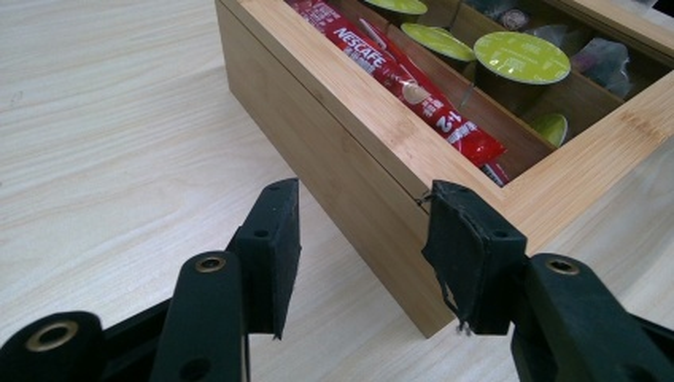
[request] Length of the straight line joining the red sachet at (398, 75) and pixel (142, 263)?
[reply] 168 millimetres.
[request] From where this photo was taken, how far away is the red sachet at (398, 75)?
[reply] 174 millimetres.
[request] For my depth test, please say which of pixel (183, 158) and pixel (142, 263) is the farther object.
[reply] Pixel (183, 158).
[request] Please compute the straight-line distance between pixel (549, 121) and pixel (8, 120).
[reply] 355 millimetres.
[request] Estimate depth: pixel (549, 121).
[reply] 208 millimetres.
